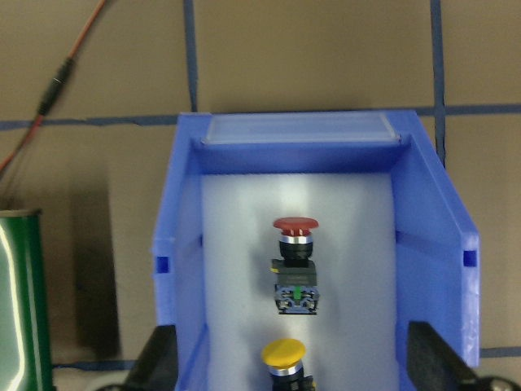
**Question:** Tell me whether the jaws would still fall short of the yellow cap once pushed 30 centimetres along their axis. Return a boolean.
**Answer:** False

